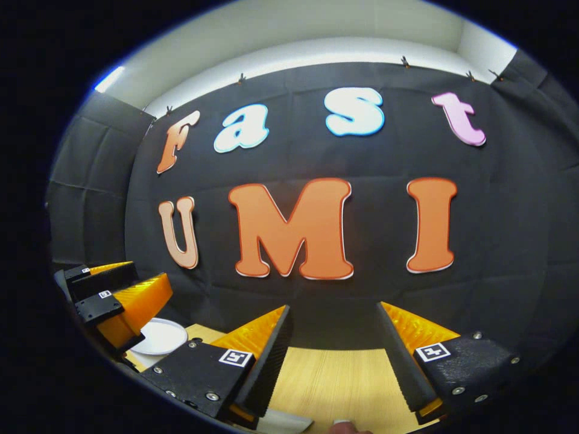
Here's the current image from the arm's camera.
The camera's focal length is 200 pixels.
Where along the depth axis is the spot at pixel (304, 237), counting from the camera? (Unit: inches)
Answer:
16.8in
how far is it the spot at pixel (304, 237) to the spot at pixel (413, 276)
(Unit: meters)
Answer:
0.277m
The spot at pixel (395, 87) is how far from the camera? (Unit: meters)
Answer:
0.364m
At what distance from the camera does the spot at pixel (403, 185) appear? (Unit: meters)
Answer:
0.364m
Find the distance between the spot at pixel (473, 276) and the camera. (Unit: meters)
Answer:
0.305m
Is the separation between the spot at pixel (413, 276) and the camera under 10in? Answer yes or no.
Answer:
No
